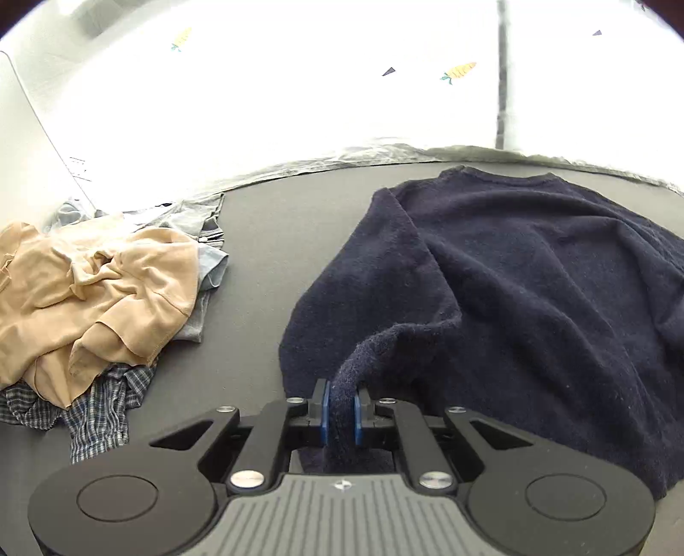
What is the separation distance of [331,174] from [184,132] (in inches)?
11.28

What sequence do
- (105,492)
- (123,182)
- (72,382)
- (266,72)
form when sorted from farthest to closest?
1. (123,182)
2. (266,72)
3. (72,382)
4. (105,492)

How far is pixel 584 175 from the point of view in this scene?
17.41 inches

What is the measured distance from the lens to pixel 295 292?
0.371 meters

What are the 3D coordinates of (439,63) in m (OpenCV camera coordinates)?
(0.152, -0.383, 0.369)

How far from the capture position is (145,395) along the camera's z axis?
1.031 feet

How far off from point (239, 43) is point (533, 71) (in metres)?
0.467

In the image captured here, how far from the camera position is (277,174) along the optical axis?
547mm

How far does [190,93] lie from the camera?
0.409 meters

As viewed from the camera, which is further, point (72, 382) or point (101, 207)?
point (101, 207)

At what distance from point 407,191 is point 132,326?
1.311ft

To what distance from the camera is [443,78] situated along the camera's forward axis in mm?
391

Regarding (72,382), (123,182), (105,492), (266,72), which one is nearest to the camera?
(105,492)

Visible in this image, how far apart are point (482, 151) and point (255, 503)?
0.586 metres

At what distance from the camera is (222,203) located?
549 millimetres

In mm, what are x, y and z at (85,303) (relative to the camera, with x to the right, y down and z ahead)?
(-322, -9, 309)

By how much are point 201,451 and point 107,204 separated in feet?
2.181

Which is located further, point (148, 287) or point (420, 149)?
point (420, 149)

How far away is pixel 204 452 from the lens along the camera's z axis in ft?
0.229

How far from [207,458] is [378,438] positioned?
0.174 ft

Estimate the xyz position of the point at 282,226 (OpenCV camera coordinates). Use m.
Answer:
(-0.087, -0.126, 0.460)

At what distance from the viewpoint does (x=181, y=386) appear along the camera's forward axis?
1.038ft

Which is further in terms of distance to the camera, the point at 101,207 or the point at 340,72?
the point at 101,207
